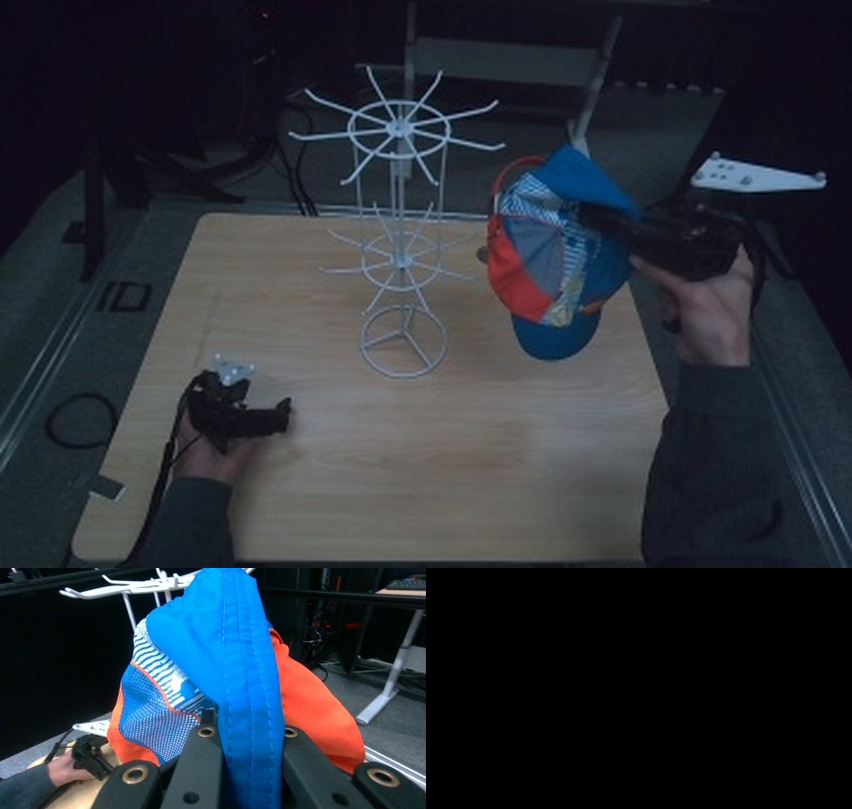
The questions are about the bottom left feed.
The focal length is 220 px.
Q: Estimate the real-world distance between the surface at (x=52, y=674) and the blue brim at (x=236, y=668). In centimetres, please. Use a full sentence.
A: Taking depth into account, the surface at (x=52, y=674) and the blue brim at (x=236, y=668) are 143.9 cm apart.
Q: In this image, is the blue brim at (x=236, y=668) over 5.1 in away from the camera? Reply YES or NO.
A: NO.
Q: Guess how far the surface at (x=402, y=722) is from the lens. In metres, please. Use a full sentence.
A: The camera is separated from the surface at (x=402, y=722) by 1.356 m.
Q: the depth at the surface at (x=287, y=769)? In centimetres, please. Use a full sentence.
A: The surface at (x=287, y=769) lies at roughly 6.5 cm from the camera.
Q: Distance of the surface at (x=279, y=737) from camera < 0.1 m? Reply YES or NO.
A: YES.
